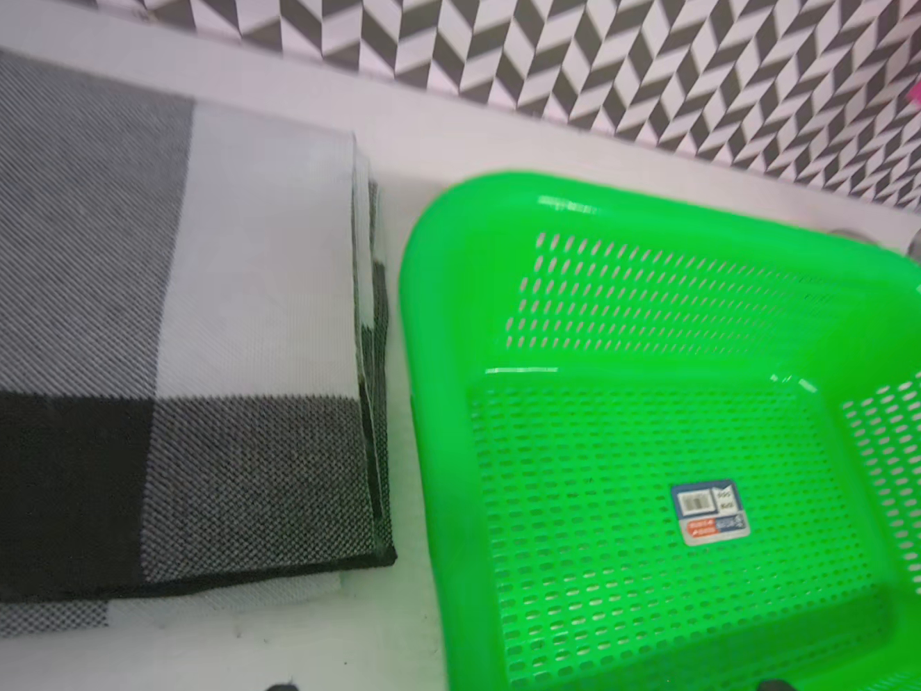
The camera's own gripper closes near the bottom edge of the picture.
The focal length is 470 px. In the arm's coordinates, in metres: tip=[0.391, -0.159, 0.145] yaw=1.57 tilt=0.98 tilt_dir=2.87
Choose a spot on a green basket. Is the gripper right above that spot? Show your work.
Green basket: pixel (648, 345)
Spot straight below the gripper: (378, 668)
Error right in the picture ≈ 0.157 m
Error up in the picture ≈ 0.177 m
Picture right, in the arm's axes = (cos(yaw), sin(yaw)) = (cos(1.57), sin(1.57)) = (0.001, 1.000)
Picture up, in the arm's axes = (-sin(yaw), cos(yaw)) = (-1.000, 0.001)
Move = error right * picture right + error up * picture up = 0.157 * (0.001, 1.000) + 0.177 * (-1.000, 0.001) = (-0.177, 0.157) m
New position = tip + move = (0.391, -0.159) + (-0.177, 0.157) = (0.214, -0.002) m
Length of the move = sqrt((-0.177)^2 + 0.157^2) = 0.237 m
Lined up (within 0.02 m)? 0.237 >= 0.02, so no
